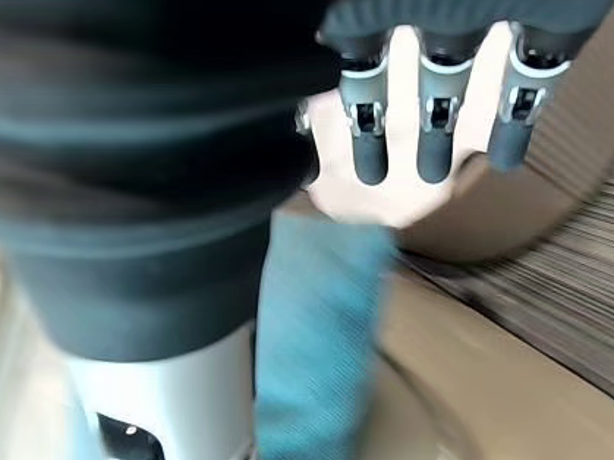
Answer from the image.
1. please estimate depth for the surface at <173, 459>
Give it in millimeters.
The surface at <173, 459> sits about 80mm away.
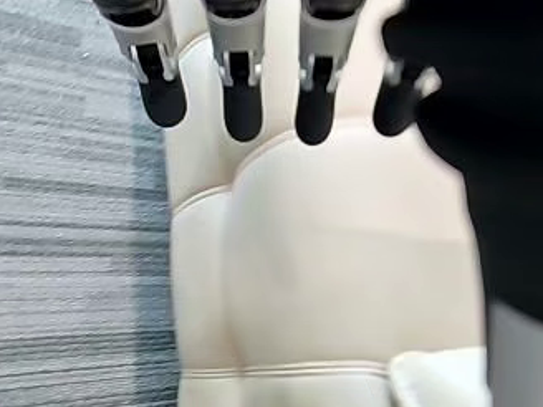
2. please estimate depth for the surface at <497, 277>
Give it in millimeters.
The surface at <497, 277> sits about 70mm away.
